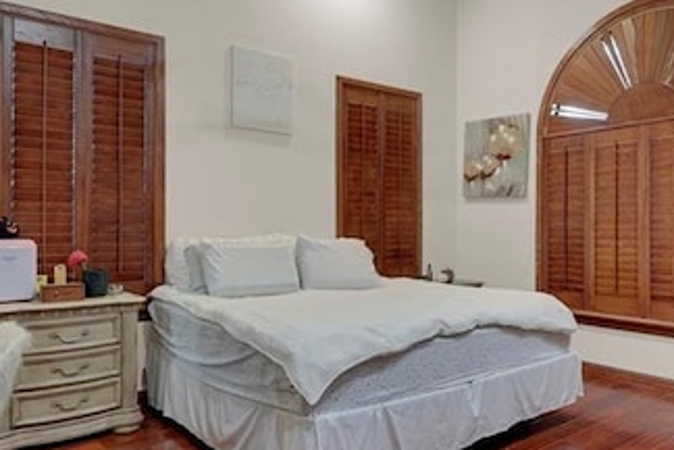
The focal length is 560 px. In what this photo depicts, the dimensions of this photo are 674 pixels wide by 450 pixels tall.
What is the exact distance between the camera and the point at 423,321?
8.33ft

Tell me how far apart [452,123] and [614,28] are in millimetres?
1757

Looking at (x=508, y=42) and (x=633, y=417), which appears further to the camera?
(x=508, y=42)

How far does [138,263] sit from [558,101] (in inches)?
137

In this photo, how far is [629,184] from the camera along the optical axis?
4.07 meters

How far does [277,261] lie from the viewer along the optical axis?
3716mm

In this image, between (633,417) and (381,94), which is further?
(381,94)

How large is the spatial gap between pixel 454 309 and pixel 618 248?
6.94 feet

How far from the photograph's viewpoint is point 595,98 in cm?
429

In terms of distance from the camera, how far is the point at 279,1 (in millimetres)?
4387

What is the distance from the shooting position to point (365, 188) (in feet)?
16.1

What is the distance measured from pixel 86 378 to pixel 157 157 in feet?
4.76

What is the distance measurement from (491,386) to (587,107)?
8.71ft

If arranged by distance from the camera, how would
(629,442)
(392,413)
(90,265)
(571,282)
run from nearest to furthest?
1. (392,413)
2. (629,442)
3. (90,265)
4. (571,282)

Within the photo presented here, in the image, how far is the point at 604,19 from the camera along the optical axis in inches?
166

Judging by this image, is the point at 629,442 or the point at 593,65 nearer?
the point at 629,442

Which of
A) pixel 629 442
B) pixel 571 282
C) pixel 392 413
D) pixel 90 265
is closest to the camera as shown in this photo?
pixel 392 413

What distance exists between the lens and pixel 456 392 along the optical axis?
2653mm

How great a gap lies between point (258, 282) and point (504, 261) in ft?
8.28

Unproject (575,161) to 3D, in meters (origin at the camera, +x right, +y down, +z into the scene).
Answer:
(1.97, -0.52, 4.45)

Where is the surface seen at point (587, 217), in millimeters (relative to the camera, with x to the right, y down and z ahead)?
(2028, -61, 4364)

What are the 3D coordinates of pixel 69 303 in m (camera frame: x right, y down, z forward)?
(-1.39, 0.41, 3.14)

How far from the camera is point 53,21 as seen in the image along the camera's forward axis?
3.54 meters
